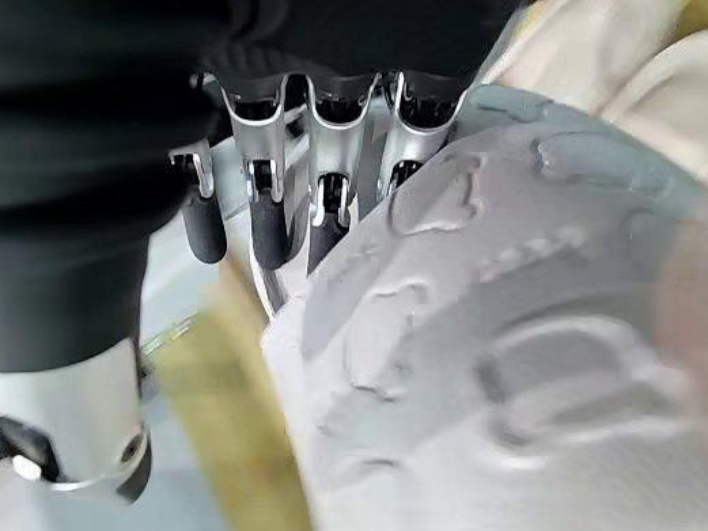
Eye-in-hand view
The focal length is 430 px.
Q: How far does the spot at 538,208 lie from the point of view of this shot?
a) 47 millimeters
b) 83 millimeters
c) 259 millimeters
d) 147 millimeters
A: b)
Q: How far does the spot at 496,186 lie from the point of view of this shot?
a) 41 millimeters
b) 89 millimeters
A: b)
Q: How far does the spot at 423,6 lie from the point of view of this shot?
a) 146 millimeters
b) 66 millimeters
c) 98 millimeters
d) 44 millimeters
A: b)
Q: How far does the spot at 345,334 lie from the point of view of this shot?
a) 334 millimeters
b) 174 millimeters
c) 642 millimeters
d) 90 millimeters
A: d)
